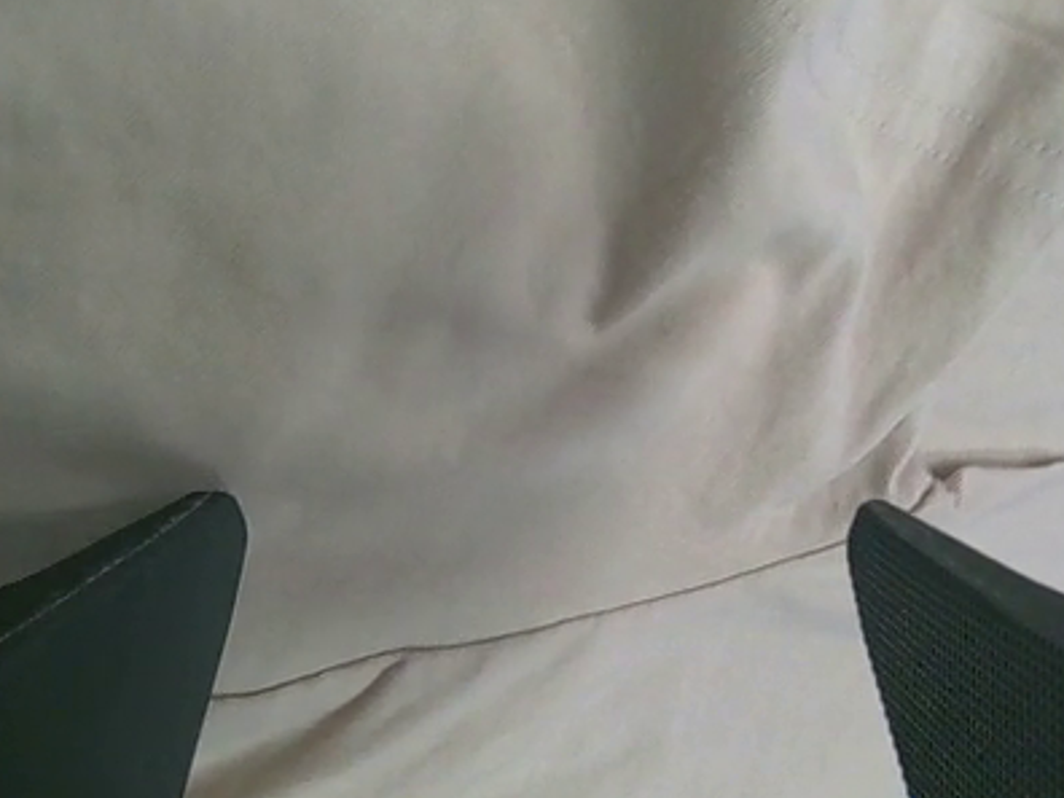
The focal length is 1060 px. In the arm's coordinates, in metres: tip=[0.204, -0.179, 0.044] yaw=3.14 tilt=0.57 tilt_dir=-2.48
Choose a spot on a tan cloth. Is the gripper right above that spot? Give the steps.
Tan cloth: pixel (503, 159)
Spot straight below the gripper: (458, 427)
Offset right in the picture ≈ 0.008 m
Offset up in the picture ≈ 0.044 m
Picture right, in the arm's axes = (cos(yaw), sin(yaw)) = (cos(3.14), sin(3.14)) = (-1.000, 0.002)
Picture up, in the arm's axes = (-sin(yaw), cos(yaw)) = (-0.002, -1.000)
Move = offset right × picture right + offset up × picture up = 0.008 × (-1.000, 0.002) + 0.044 × (-0.002, -1.000) = (-0.008, -0.044) m
New position = tip + move = (0.204, -0.179) + (-0.008, -0.044) = (0.196, -0.223) m
Distance to move = √((-0.008)² + (-0.044)²) = 0.045 m
Lined up (within 0.02 m)? 0.045 ≥ 0.02, so no
